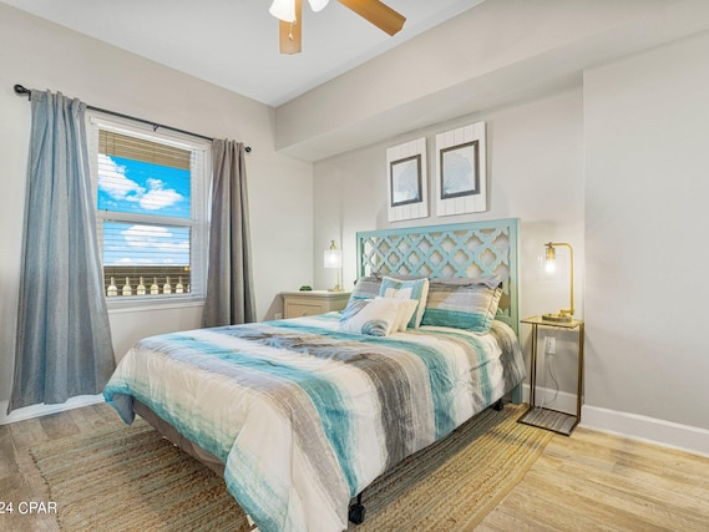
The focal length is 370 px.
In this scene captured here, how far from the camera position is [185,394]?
5.51ft

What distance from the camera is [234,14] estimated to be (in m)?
2.66

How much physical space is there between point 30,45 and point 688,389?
15.7 ft

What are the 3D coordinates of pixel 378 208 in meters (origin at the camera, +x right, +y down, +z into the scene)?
(0.25, -0.59, 3.87)

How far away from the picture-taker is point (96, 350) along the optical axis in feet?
9.30

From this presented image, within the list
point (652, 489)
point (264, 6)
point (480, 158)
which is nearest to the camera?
point (652, 489)

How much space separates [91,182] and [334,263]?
7.19 ft

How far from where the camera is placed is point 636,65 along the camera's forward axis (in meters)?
2.22

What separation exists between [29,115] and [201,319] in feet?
6.54

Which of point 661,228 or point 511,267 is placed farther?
point 511,267

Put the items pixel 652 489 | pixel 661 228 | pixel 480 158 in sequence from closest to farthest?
pixel 652 489 → pixel 661 228 → pixel 480 158

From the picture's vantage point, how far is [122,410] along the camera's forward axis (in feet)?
7.43

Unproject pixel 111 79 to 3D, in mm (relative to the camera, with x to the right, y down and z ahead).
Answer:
(-1954, -1507, 3081)

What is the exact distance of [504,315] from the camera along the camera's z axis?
282 cm

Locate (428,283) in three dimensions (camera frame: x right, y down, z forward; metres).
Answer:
(0.56, 0.13, 2.83)

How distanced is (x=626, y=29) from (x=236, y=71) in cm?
299

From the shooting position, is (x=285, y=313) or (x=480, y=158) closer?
(x=480, y=158)

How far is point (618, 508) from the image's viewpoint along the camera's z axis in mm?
1567

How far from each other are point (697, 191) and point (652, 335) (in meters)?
0.85

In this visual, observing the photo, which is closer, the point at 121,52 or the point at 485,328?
the point at 485,328

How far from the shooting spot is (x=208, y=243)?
359cm

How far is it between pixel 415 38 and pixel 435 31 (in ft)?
0.61

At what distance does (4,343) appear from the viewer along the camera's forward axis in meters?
2.62
